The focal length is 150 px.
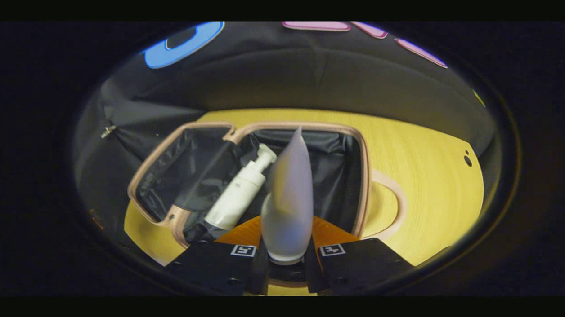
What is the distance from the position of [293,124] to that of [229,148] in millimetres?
122

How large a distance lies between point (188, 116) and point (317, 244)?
62.8 cm

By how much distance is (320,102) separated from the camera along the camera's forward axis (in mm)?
329

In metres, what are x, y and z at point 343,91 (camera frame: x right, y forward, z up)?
(0.139, 0.275, 0.175)

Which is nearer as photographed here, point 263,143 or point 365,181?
point 365,181

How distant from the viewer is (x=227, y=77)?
0.293m

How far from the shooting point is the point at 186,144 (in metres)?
0.306

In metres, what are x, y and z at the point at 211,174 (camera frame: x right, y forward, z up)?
(-0.115, 0.209, -0.029)

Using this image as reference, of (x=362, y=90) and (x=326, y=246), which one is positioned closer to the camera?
(x=326, y=246)

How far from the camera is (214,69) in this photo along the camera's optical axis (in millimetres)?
266

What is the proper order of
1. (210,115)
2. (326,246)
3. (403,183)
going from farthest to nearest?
1. (210,115)
2. (403,183)
3. (326,246)

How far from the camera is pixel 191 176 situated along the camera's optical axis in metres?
0.212

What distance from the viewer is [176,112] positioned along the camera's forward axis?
42.3 centimetres

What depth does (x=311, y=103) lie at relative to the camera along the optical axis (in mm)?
340

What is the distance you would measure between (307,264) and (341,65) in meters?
0.336

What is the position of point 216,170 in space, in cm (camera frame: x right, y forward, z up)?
(-10.8, 21.6, -2.2)

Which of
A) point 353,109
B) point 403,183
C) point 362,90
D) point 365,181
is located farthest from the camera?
point 353,109

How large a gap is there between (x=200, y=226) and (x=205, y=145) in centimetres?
18.2

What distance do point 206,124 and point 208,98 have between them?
0.477ft

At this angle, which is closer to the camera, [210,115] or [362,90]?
[362,90]

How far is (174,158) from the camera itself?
272 millimetres

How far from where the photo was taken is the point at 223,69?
267 mm

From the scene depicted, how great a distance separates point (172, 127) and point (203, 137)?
370 mm
